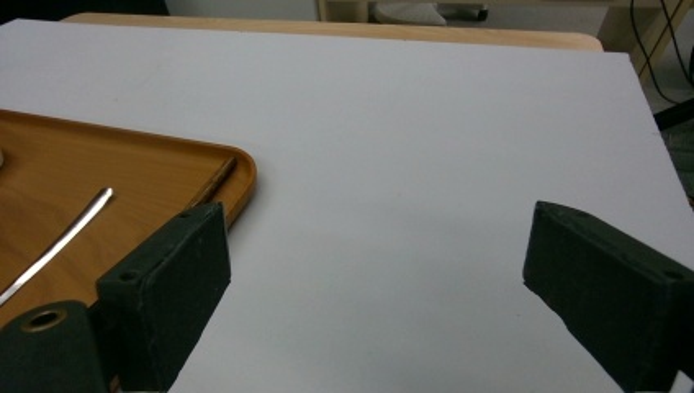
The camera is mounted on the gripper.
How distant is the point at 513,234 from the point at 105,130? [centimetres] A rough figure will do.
~30 centimetres.
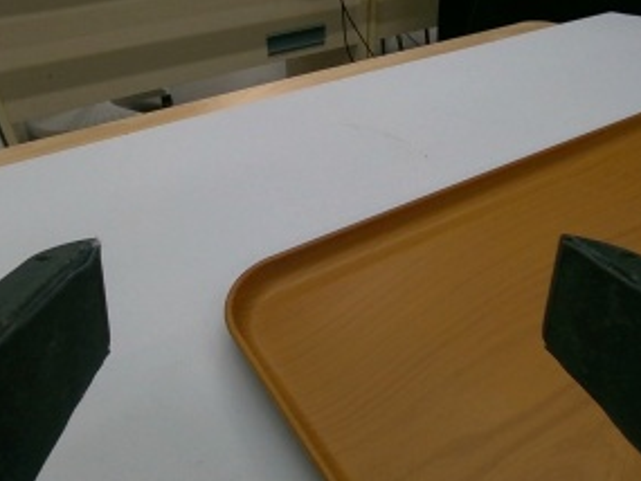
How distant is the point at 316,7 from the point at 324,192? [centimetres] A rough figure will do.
~136 centimetres.
